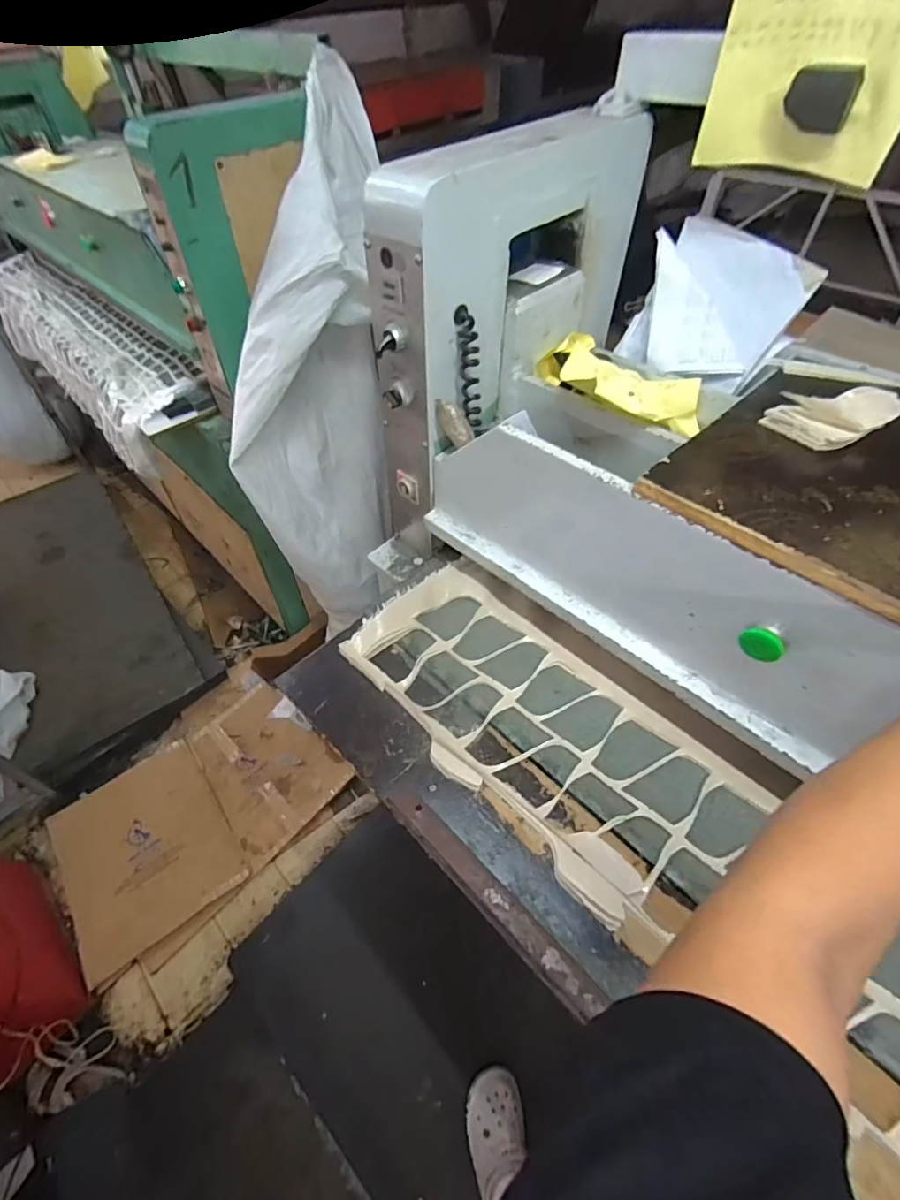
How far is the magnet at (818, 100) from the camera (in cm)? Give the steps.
Endpoints: (782, 100), (855, 100)
Physical size ≈ 8.0 cm
Size in the image = 855 - 782 = 73 px
Focal length ≈ 510 px
Distance from the camera = focal length × physical size / size in the image = 510 × 8.0 / 73 = 55.9 cm
